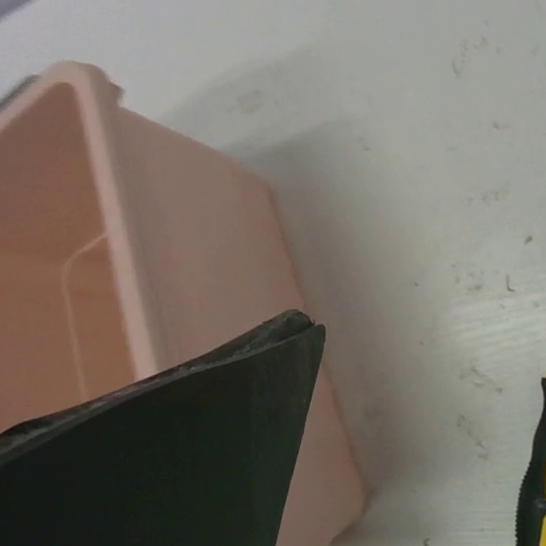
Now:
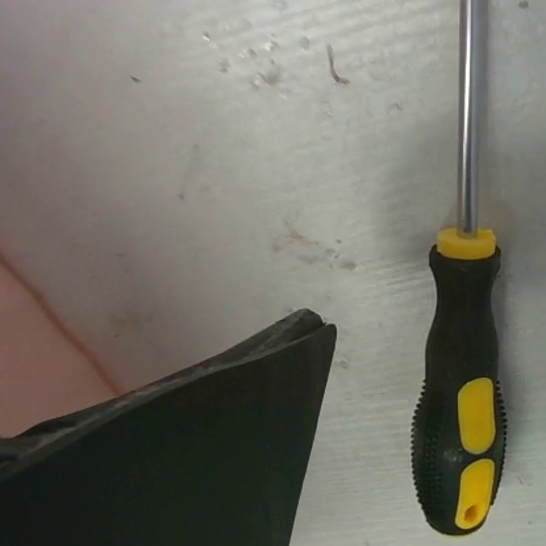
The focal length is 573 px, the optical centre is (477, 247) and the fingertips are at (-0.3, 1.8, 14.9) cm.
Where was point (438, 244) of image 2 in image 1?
out of view
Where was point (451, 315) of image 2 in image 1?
out of view
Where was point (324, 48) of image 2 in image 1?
[504, 275]
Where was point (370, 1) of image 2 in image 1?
[529, 255]
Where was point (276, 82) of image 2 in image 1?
[480, 289]
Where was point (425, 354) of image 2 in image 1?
[532, 445]
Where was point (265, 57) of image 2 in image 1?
[477, 277]
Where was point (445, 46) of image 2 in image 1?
out of view
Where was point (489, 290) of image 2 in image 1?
out of view
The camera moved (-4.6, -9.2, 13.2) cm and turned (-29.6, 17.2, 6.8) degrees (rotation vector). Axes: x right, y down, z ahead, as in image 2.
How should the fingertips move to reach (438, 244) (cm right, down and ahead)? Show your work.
Match in image 1: out of view, so can't triangulate
Depth by eye ≈ 16.7 cm
Right of the camera = (x − centre x) × depth / focal length = (438 − 477) × 16.7 / 573 = -1.1 cm
Down from the camera = (y − centre y) × depth / focal length = (244 − 247) × 16.7 / 573 = -0.1 cm
Offset = (right, down, depth) − fingertips = (-1.1, -0.1, 16.7) − (-0.3, 1.8, 14.9) = (-0.8, -1.9, 1.8) cm
If I closed now, would that point be between the fingertips? no
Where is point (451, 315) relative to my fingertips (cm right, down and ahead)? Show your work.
Match in image 1: out of view, so can't triangulate
Depth by eye ≈ 16.9 cm
Right of the camera = (x − centre x) × depth / focal length = (451 − 477) × 16.9 / 573 = -0.8 cm
Down from the camera = (y − centre y) × depth / focal length = (315 − 247) × 16.9 / 573 = 2.0 cm
Offset = (right, down, depth) − fingertips = (-0.8, 2.0, 16.9) − (-0.3, 1.8, 14.9) = (-0.5, 0.2, 2.0) cm
If I closed now, would that point be between the fingertips? maybe
